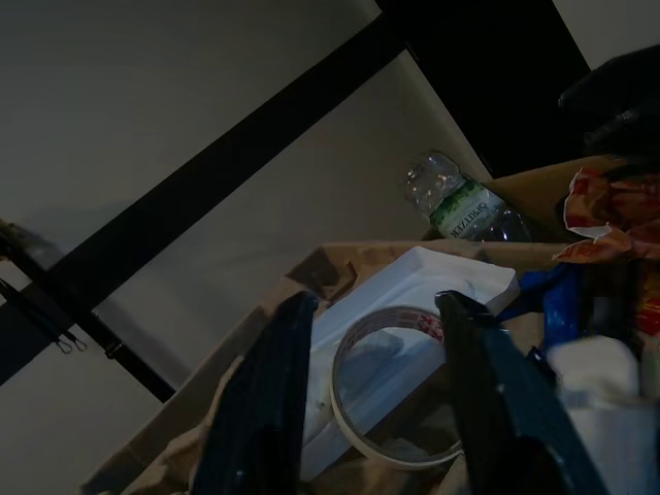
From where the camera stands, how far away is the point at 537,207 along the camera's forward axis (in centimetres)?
39.5

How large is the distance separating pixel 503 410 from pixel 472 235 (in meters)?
0.34

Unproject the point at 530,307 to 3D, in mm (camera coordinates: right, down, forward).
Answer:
(112, 35, 237)

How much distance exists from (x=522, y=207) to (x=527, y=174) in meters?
0.04

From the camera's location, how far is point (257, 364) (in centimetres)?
7.8

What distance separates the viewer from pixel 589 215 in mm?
215

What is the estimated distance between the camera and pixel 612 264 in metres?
0.21

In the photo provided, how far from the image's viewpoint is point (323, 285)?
0.43m

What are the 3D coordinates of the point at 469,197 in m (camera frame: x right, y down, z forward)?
(0.131, -0.048, 0.402)

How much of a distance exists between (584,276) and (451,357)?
166 millimetres

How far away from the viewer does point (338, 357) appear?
0.683 feet

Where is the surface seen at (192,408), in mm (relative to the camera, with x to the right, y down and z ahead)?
(-121, 138, 354)

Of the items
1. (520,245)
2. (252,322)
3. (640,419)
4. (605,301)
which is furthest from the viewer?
(252,322)

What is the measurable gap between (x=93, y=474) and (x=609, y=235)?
0.39 meters

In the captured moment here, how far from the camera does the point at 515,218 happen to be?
0.39 metres

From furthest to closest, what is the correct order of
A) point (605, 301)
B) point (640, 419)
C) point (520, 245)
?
point (520, 245) > point (605, 301) > point (640, 419)

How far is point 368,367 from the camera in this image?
0.23m

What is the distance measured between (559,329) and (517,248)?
0.327 ft

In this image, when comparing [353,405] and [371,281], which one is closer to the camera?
[353,405]

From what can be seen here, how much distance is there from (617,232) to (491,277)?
77 millimetres

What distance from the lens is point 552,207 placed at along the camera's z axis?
1.260ft

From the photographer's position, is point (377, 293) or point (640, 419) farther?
point (377, 293)

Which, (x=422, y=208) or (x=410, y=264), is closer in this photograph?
(x=410, y=264)
